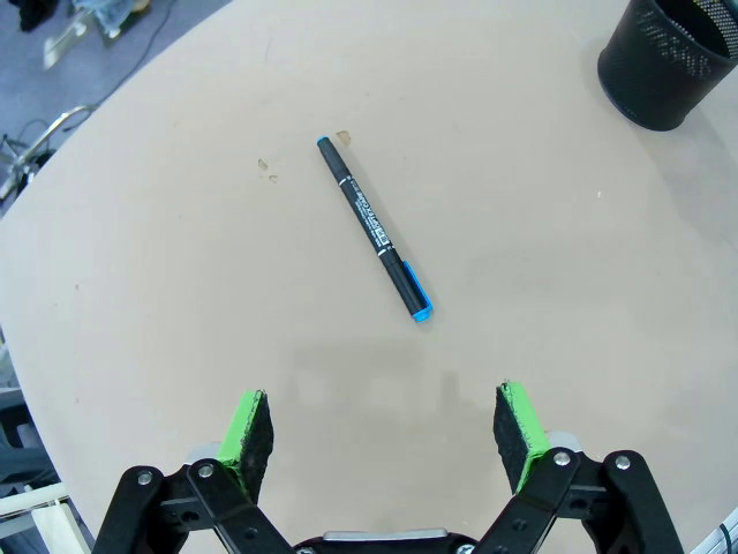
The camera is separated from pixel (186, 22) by 137.1 cm.
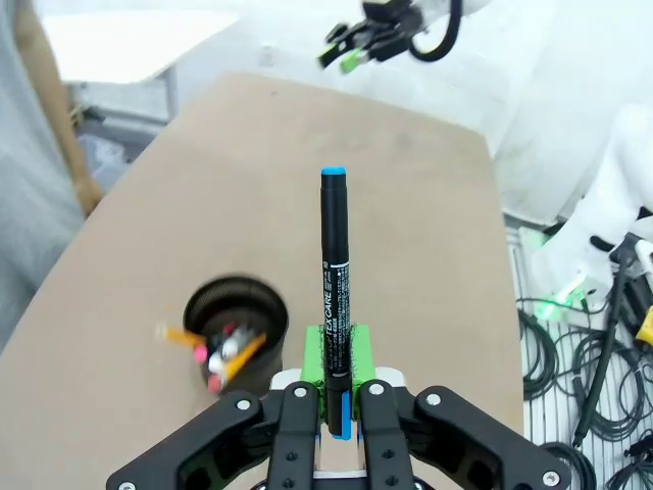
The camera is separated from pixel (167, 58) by 78.3 cm.
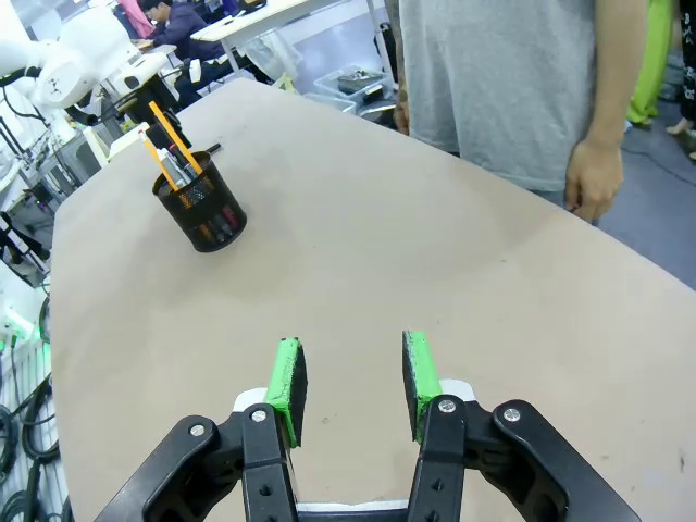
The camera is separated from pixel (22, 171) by 183.0 cm.
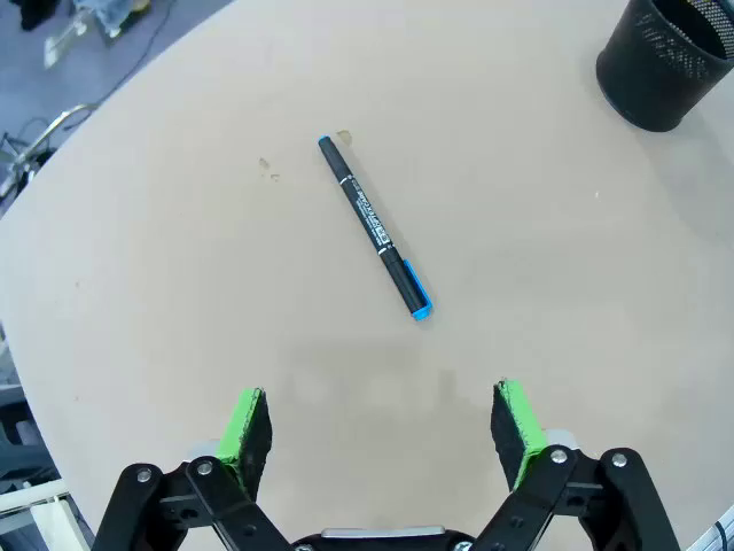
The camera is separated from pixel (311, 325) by 25.4 cm.
